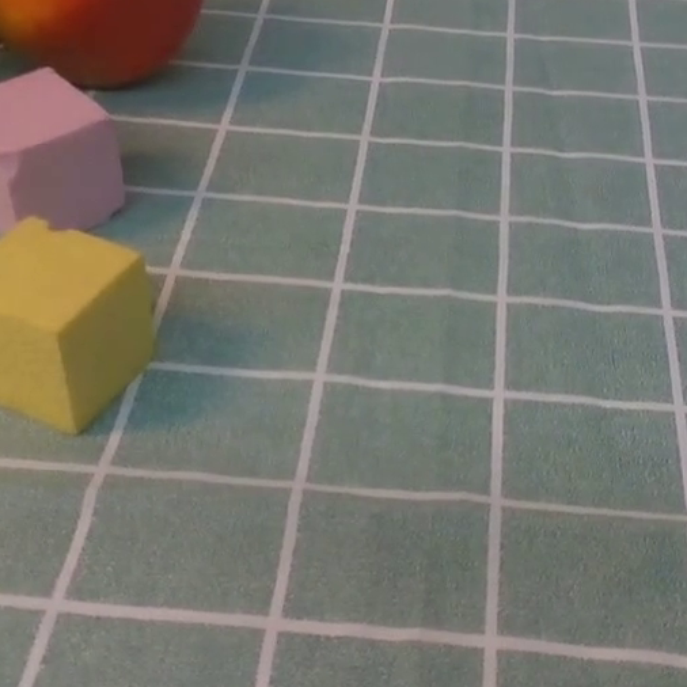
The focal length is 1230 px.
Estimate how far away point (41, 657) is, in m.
0.26
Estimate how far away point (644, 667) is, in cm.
26.7
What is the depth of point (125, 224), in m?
0.38
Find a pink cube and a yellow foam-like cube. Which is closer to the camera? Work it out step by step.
Pink cube: at (35, 148), depth ≈ 34.2 cm
Yellow foam-like cube: at (46, 300), depth ≈ 29.3 cm
Compare the depths: 29.3 < 34.2
Answer: yellow foam-like cube
